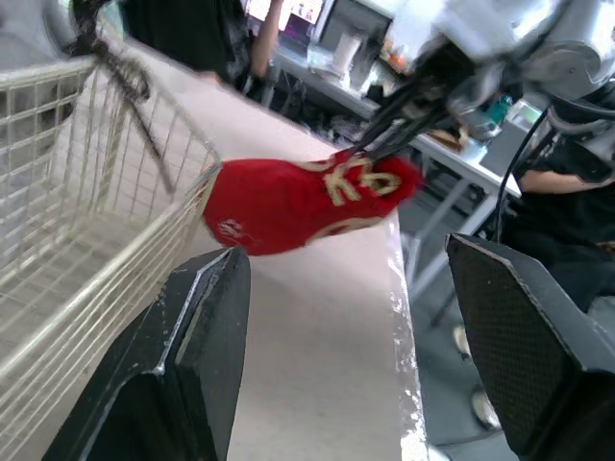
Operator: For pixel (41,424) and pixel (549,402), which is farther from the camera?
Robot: The more distant is pixel (41,424).
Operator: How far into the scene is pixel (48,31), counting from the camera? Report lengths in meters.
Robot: 0.189 meters from the camera.
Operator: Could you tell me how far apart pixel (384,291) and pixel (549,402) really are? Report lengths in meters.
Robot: I get 0.337 meters.
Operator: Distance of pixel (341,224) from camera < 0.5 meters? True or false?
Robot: true
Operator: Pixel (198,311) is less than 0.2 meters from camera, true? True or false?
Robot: true
